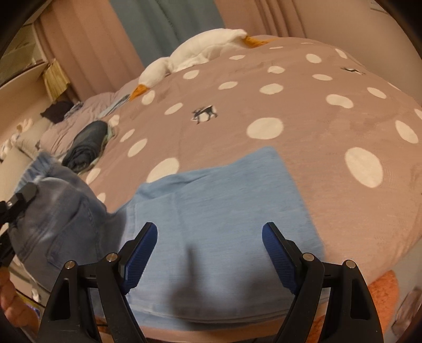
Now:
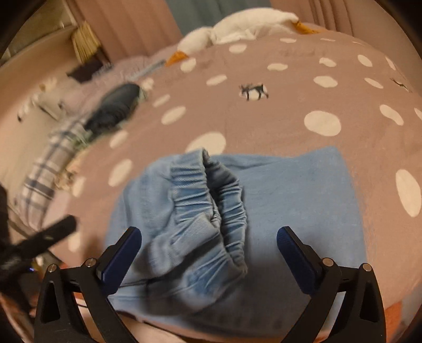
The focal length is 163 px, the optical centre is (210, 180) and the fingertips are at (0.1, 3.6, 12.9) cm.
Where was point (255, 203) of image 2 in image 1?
[200, 210]
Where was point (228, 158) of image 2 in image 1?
[177, 177]
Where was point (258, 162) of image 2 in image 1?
[202, 175]
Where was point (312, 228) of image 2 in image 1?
[253, 221]
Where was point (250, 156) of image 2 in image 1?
[196, 171]
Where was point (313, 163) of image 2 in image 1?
[248, 165]
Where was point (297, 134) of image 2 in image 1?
[240, 143]
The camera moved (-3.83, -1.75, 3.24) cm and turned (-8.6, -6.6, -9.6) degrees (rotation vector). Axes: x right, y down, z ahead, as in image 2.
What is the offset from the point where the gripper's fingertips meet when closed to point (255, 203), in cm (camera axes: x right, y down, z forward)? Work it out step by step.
Same point in image 1: (200, 210)
Lens distortion: small
With the camera's turn undone = (200, 210) rotated by (8.6, 6.6, 9.6) degrees = (216, 185)
Disparity in x = 216 - 255 = -39 px
Pixels from centre = 216 - 210 = 6 px
Depth = (focal length * move right - pixels from centre * move ahead) / disparity = (163 * (-3.83) - 6 * 3.24) / (-39) = (-624.29 - 19.44) / (-39) = -643.73 / (-39) = 16.5 cm
Right of the camera: about 4.7 cm
Down from the camera: about 2.4 cm
From the fingertips = (right, down, depth) - fingertips = (4.7, 2.4, 16.5) - (0.1, 3.6, 12.9) = (4.6, -1.2, 3.6) cm
Is that point where the fingertips would close? no
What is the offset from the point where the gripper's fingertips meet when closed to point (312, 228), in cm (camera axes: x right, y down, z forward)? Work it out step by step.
Same point in image 1: (253, 221)
Lens distortion: too large to triangulate
Depth by eye: about 12.6 cm
Right of the camera: about 9.5 cm
Down from the camera: about 4.4 cm
From the fingertips = (right, down, depth) - fingertips = (9.5, 4.4, 12.6) - (0.1, 3.6, 12.9) = (9.4, 0.8, -0.3) cm
Is that point where the fingertips would close? no
